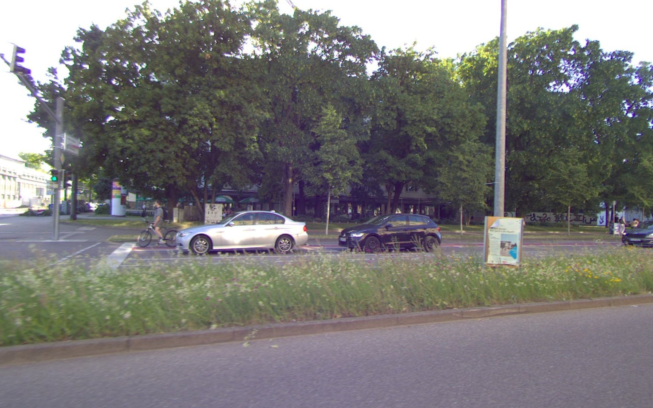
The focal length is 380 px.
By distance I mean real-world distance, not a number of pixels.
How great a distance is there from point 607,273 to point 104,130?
23622mm

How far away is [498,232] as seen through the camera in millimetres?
7216

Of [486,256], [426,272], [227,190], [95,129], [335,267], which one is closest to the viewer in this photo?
[426,272]

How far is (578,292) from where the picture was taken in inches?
247

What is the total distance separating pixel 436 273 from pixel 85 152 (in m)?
23.0

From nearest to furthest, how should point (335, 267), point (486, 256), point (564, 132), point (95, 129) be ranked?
point (335, 267), point (486, 256), point (95, 129), point (564, 132)

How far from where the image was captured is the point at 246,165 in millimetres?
24046

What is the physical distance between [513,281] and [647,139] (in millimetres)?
50039

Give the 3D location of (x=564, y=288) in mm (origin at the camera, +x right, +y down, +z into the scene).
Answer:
(3884, 1335, 6311)

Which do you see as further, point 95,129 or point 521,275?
point 95,129

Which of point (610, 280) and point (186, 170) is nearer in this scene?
point (610, 280)

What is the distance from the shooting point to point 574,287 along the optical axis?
636cm

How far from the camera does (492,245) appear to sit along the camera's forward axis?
720 cm

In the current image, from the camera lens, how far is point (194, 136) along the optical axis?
21.8 metres

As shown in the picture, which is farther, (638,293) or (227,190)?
(227,190)

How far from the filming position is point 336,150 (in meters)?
23.1

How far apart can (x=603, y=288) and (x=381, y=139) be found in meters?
24.8

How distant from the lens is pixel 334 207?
7296 centimetres

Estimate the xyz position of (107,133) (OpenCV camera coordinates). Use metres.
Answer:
(-12.69, -3.91, 21.53)

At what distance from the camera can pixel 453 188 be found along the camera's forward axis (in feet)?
87.6

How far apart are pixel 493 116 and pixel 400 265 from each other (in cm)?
335

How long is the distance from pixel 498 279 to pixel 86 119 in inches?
941

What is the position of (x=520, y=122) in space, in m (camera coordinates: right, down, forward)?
(16.09, -6.54, 32.10)
